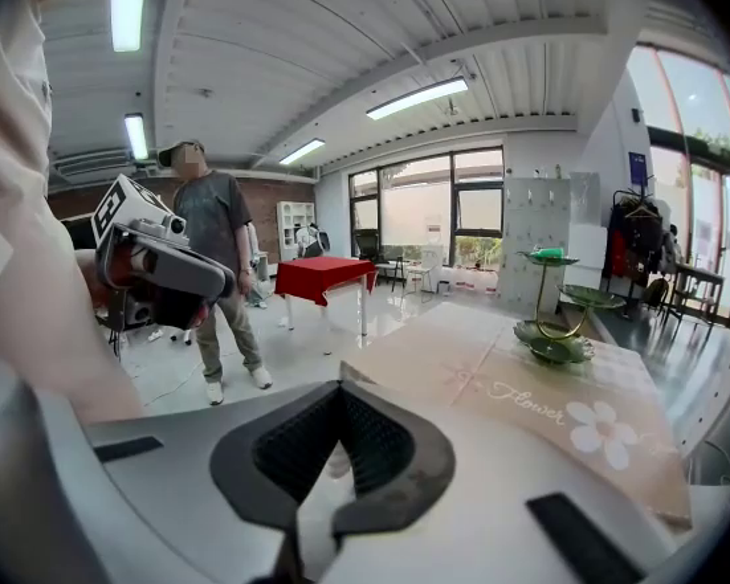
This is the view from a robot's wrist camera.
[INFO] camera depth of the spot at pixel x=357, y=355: 0.51 m
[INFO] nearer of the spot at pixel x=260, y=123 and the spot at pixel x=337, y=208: The spot at pixel x=260, y=123
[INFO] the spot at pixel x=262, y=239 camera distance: 4.36 m
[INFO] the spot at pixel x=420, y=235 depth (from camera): 4.09 m
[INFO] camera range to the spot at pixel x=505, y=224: 2.46 m
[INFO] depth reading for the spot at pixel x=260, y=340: 1.94 m
